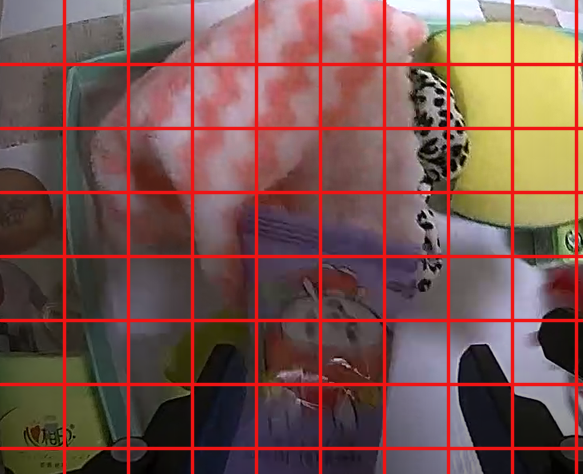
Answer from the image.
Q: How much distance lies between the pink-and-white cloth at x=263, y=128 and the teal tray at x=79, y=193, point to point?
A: Roughly 8.1 cm.
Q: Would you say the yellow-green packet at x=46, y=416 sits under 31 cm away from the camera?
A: Yes.
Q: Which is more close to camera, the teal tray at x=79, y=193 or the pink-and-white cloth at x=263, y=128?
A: The pink-and-white cloth.
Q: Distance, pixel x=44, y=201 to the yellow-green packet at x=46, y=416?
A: Roughly 8.9 cm.
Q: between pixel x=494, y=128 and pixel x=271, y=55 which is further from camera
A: Pixel x=494, y=128.
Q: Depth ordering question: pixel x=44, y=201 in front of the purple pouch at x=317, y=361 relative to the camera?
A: No.
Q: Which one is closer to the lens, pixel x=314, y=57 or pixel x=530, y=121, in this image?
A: Pixel x=314, y=57.
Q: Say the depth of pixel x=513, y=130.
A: Roughly 19.0 cm.
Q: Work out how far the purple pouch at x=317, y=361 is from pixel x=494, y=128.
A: Roughly 12.1 cm.
